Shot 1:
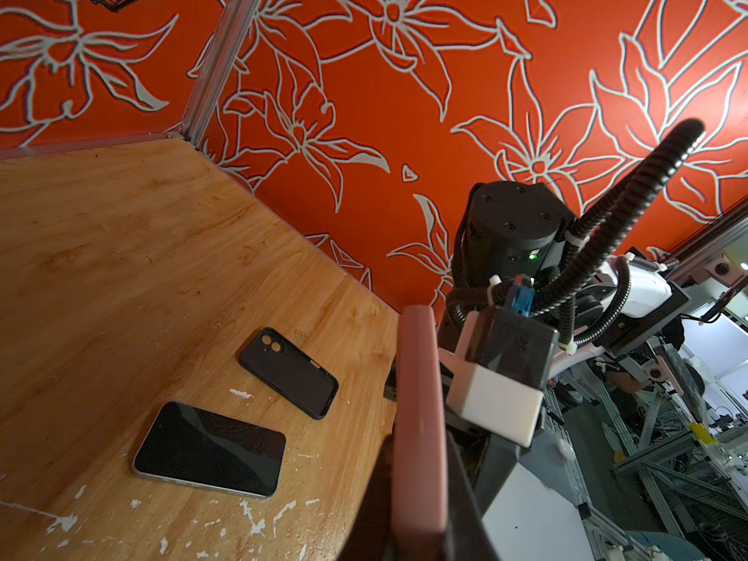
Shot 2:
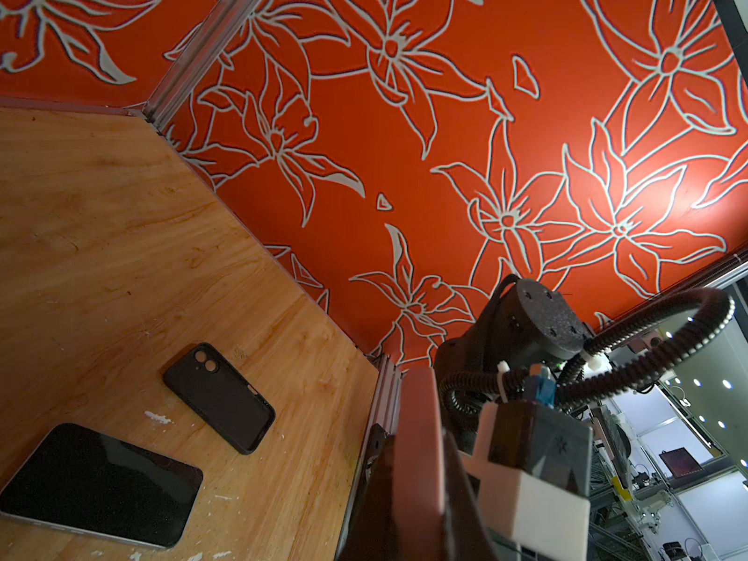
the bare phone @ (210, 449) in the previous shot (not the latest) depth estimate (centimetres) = 35
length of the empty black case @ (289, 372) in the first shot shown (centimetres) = 16
